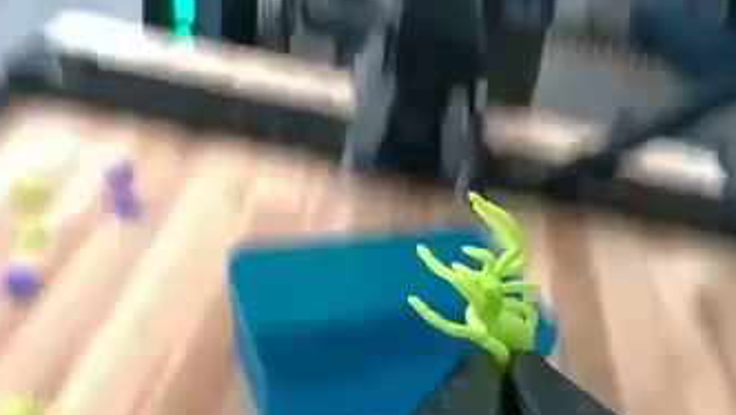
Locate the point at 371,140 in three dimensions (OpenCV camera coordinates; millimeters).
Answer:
(5, -61, 684)

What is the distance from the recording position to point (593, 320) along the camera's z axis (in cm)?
55.4

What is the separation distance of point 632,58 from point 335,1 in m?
1.534

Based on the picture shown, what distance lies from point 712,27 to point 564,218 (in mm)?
2011

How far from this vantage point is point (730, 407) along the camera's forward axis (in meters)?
0.494

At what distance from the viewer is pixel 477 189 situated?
0.686 m

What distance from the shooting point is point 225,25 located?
1.918 meters

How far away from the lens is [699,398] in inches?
19.63

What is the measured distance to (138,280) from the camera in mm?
521

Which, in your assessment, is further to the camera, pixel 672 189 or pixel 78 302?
pixel 672 189

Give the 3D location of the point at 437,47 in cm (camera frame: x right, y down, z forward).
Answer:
(6.0, -13.4, 61.6)

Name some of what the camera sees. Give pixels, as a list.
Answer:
- bright green spider trinket (486, 291)

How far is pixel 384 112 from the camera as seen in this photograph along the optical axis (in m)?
0.689

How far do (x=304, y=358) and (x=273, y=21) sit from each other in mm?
2382

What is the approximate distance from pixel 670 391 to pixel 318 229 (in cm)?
30.4

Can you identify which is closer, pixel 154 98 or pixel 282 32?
pixel 154 98

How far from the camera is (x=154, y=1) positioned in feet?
7.423
